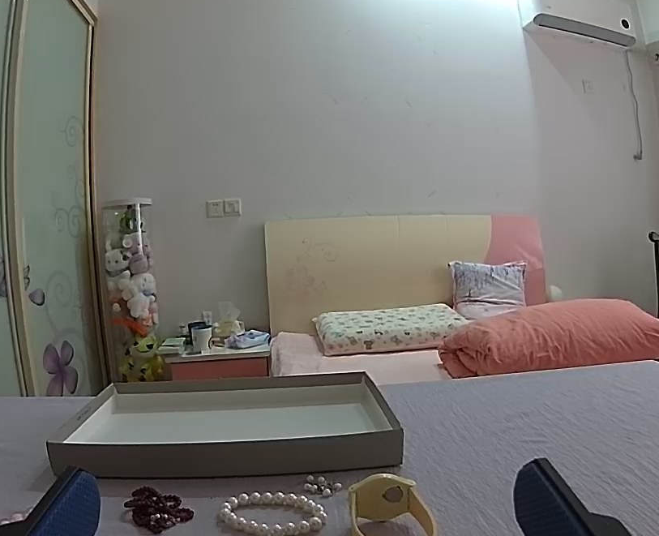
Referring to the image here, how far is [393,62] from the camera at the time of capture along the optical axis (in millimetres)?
2570

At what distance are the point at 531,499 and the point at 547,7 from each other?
3156mm

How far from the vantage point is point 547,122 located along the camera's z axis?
2.690 metres

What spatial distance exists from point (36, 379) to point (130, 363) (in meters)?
0.642

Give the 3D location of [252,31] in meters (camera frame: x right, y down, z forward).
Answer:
(-0.397, -1.286, 2.472)

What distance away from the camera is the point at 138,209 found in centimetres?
225.5

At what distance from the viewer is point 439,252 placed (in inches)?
100.16

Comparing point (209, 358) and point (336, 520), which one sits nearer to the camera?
point (336, 520)

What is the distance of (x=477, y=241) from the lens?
2.572 meters

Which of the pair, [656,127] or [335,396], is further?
[656,127]

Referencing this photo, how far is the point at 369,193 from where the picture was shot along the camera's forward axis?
2567 millimetres

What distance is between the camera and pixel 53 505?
0.082 metres

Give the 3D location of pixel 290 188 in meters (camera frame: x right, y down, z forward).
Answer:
(-0.194, -0.404, 2.519)

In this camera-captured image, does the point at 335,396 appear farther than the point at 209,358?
No

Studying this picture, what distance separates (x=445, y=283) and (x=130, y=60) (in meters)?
2.051

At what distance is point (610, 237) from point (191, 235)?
2.448m

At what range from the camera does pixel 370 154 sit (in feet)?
8.417

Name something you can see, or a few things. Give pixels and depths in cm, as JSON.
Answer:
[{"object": "grey tray", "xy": [228, 446], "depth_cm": 39.6}]
